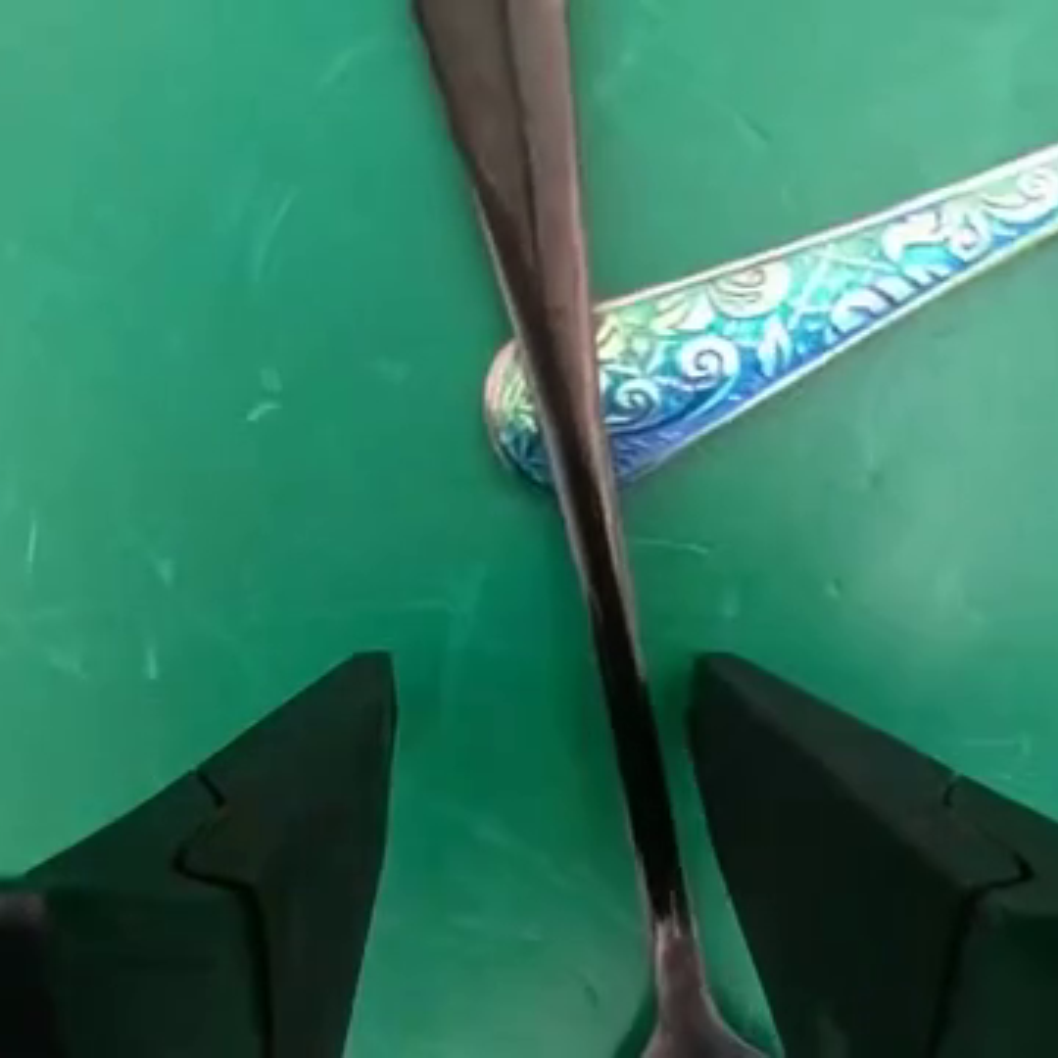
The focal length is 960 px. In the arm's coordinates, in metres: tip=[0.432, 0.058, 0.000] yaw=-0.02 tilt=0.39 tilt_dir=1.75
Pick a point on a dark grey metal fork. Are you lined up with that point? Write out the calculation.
Dark grey metal fork: pixel (509, 89)
Spot straight below the gripper: (544, 696)
Gap right in the image ≈ -0.003 m
Gap up in the image ≈ 0.068 m
Image right, in the arm's axes = (cos(yaw), sin(yaw)) = (cos(-0.02), sin(-0.02)) = (1.000, -0.020)
Image up, in the arm's axes = (-sin(yaw), cos(yaw)) = (0.020, 1.000)
Move = gap right × image right + gap up × image up = -0.003 × (1.000, -0.020) + 0.068 × (0.020, 1.000) = (-0.002, 0.068) m
Target = tip + move = (0.432, 0.058) + (-0.002, 0.068) = (0.430, 0.126) m
Distance to move = √((-0.002)² + 0.068²) = 0.068 m
Lined up (within 0.02 m)? 0.068 ≥ 0.02, so no
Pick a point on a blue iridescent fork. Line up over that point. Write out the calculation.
Blue iridescent fork: pixel (712, 339)
Spot straight below the gripper: (544, 696)
Gap right in the image ≈ 0.018 m
Gap up in the image ≈ 0.040 m
Image right, in the arm's axes = (cos(yaw), sin(yaw)) = (cos(-0.02), sin(-0.02)) = (1.000, -0.020)
Image up, in the arm's axes = (-sin(yaw), cos(yaw)) = (0.020, 1.000)
Move = gap right × image right + gap up × image up = 0.018 × (1.000, -0.020) + 0.040 × (0.020, 1.000) = (0.019, 0.040) m
Target = tip + move = (0.432, 0.058) + (0.019, 0.040) = (0.451, 0.098) m
Distance to move = √(0.019² + 0.040²) = 0.044 m
Lined up before the move (within 0.02 m)? 0.044 ≥ 0.02, so no
